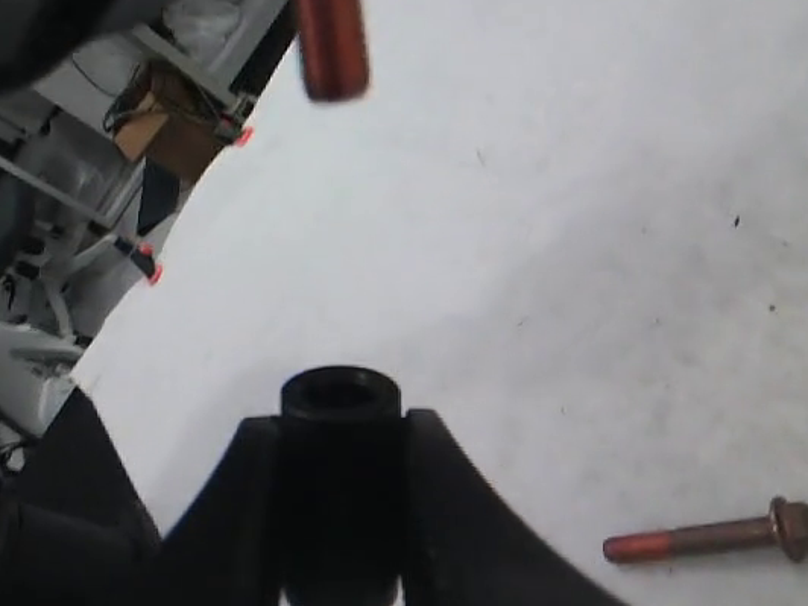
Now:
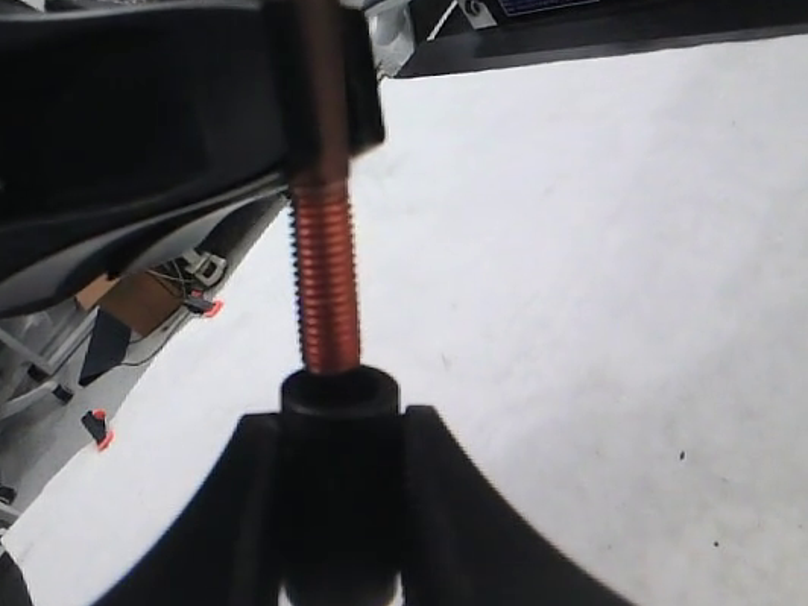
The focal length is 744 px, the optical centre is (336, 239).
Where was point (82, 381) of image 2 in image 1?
[140, 232]
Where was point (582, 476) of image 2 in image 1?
[626, 255]
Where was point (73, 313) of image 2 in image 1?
[122, 167]
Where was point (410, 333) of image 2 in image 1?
[441, 134]
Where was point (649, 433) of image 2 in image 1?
[700, 203]
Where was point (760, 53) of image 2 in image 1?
out of view
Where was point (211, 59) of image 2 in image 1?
out of view
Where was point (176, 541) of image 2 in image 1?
on the gripper
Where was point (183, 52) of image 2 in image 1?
out of view
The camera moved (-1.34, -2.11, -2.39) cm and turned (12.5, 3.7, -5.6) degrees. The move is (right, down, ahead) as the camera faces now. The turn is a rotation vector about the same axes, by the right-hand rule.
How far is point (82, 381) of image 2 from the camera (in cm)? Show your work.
Same point in image 1: (140, 232)
Lens distortion: small
Without the rotation = (140, 232) rotated by (-12.5, -3.7, 5.6) degrees = (77, 375)
Parallax in y = 375 − 381 = -6 px, too small to triangulate
Depth ≈ 246.0 cm
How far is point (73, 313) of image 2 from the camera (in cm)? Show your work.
Same point in image 1: (122, 167)
Lens distortion: small
Without the rotation = (122, 167) rotated by (-12.5, -3.7, 5.6) degrees = (69, 307)
Parallax in y = 307 − 313 = -6 px, too small to triangulate
Depth ≈ 264.6 cm
